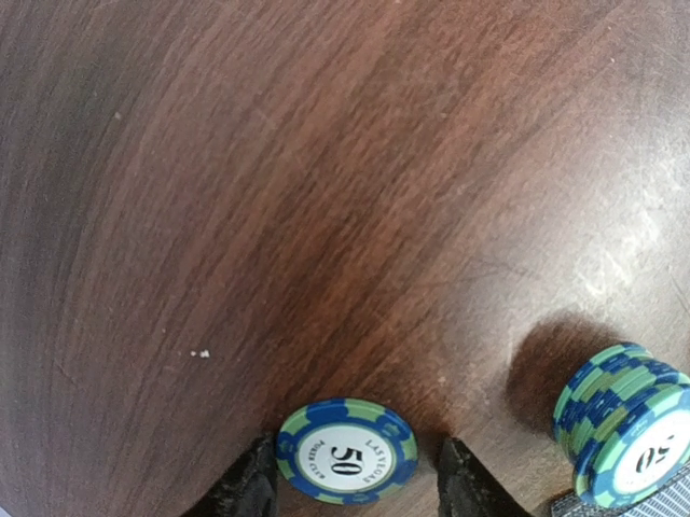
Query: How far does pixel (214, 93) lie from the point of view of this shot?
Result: 71 millimetres
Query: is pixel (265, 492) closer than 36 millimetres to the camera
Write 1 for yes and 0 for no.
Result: 0
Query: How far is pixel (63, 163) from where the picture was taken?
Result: 75 millimetres
